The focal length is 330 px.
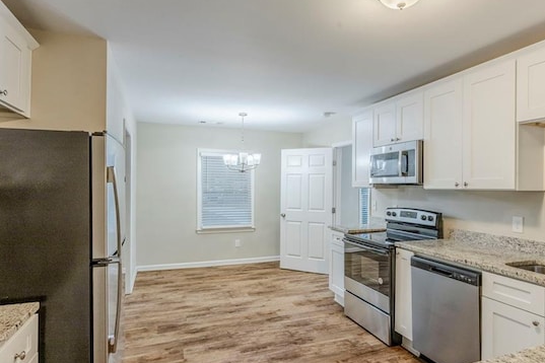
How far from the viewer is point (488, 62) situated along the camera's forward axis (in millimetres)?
2391

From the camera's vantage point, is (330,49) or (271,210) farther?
(271,210)

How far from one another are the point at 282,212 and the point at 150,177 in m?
2.28

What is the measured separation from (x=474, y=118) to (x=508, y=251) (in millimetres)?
1063

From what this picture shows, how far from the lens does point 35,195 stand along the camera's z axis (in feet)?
5.45

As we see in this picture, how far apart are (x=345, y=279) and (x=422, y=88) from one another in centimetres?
209

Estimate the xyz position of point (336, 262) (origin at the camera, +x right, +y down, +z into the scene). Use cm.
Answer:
(77, 97, 393)

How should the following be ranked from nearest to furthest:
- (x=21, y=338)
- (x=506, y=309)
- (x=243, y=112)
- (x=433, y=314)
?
(x=21, y=338) < (x=506, y=309) < (x=433, y=314) < (x=243, y=112)

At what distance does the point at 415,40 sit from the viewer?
2.29m

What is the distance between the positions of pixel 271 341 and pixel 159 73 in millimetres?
2674

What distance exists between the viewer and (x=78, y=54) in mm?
2446

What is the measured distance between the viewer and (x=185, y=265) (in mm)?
5790

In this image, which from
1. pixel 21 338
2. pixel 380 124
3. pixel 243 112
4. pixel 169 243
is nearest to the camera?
pixel 21 338

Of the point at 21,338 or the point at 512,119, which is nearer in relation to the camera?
the point at 21,338

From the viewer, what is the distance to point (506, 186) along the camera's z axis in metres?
2.24

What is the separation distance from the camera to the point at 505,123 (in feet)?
7.44

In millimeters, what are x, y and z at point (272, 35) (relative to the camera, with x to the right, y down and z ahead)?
(5, -991, 2314)

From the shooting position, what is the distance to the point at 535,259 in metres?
2.18

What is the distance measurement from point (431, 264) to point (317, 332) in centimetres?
137

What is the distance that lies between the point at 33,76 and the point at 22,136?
37.2 inches

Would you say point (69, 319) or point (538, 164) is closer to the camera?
point (69, 319)

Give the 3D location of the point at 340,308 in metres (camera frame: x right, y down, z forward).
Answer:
(0.80, 1.49, 3.80)

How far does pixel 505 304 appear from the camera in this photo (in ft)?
6.37
